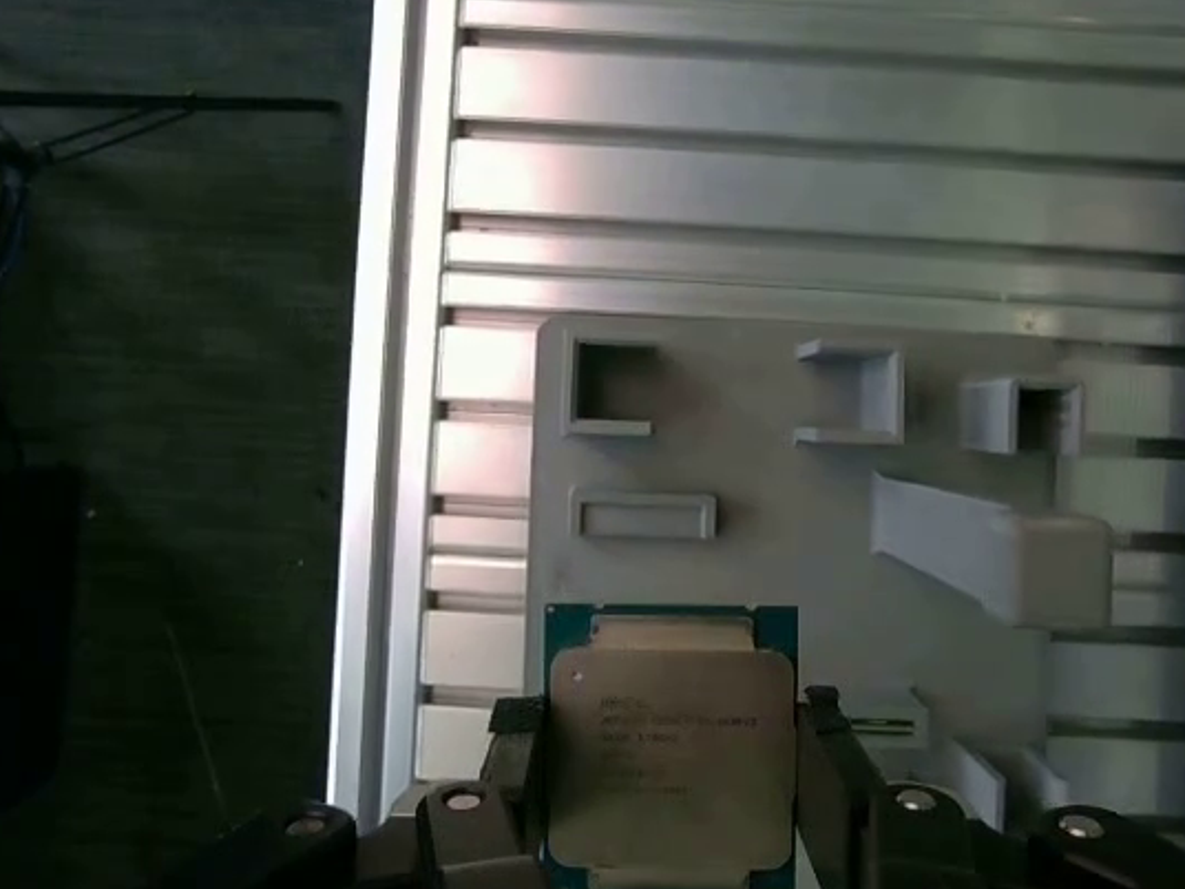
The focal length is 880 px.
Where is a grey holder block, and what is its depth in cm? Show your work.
Location: (1035, 571)
Edges: (980, 605), (1000, 505)
Apparent size = √((1000 − 980)² + (605 − 505)²) = 102 px
Real size ≈ 2.8 cm
Depth = focal length × real size ÷ apparent size = 880 × 2.8 ÷ 102 = 24.2 cm
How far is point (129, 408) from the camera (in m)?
1.221
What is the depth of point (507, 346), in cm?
37.1
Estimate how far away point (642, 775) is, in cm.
15.2
